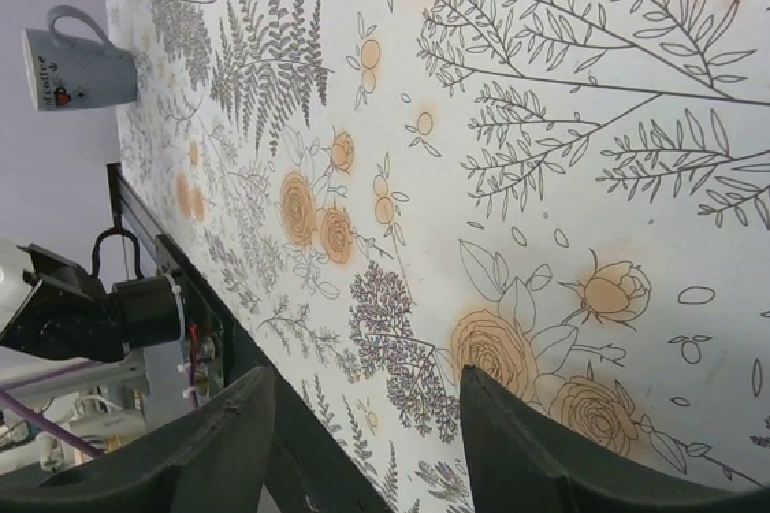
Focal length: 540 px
<question>Quick check: width of the cup? A rough figure will do. Answer in a sentence.</question>
<answer>The cup measures 87 millimeters across.</answer>
